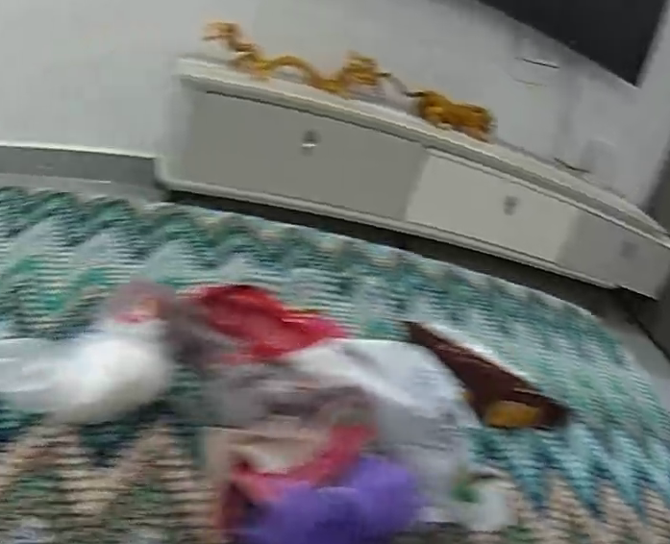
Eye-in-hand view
- Distance between the spot at pixel (262,2) and the spot at pixel (115,203) please
Answer in m.
- Around 1.29 metres.
- Which is closest to the camera between the spot at pixel (500,235) and the spot at pixel (72,117)?
- The spot at pixel (72,117).
- Determine whether the spot at pixel (262,2) is located at a distance greater than 1 metre from the camera. Reply YES or NO.
- YES.
- Is it the case that the spot at pixel (426,152) is closer to the camera than the spot at pixel (115,203)? Reply YES or NO.
- NO.
